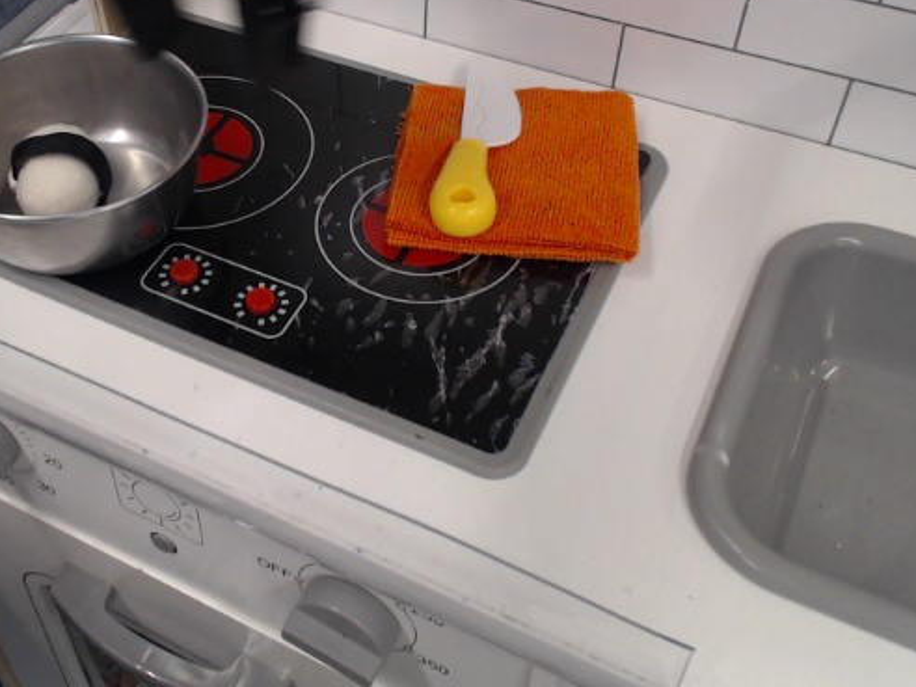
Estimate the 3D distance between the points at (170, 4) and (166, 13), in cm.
0.4
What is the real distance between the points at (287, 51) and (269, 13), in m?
0.036
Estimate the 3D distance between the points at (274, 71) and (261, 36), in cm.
1.8
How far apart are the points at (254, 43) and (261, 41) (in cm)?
0.4
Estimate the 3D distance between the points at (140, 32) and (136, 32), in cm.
0.2
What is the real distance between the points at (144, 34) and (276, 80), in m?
0.065
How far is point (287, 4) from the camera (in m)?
0.396
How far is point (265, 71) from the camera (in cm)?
41.5
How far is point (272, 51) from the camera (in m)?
0.406
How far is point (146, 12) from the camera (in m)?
0.445
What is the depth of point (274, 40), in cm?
40.2
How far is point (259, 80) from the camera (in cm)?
42.1
